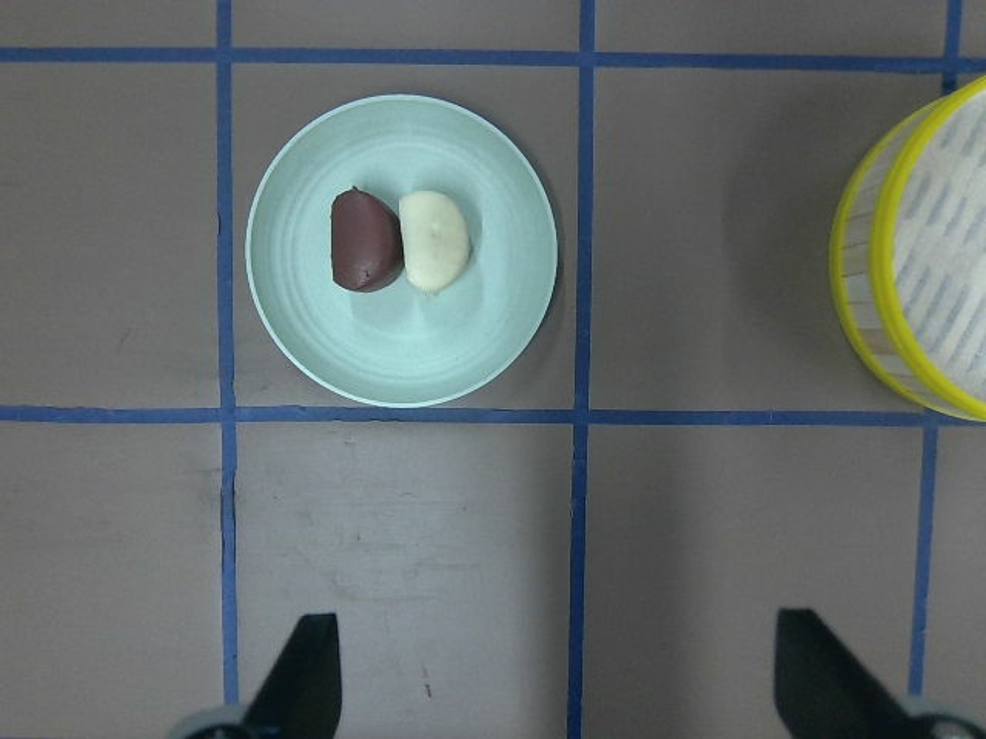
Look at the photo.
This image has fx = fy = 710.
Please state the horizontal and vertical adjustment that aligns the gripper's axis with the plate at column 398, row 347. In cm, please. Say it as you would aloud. Left eight centimetres, then up four centimetres.
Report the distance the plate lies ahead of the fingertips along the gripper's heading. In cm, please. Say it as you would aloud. Thirty-three centimetres.
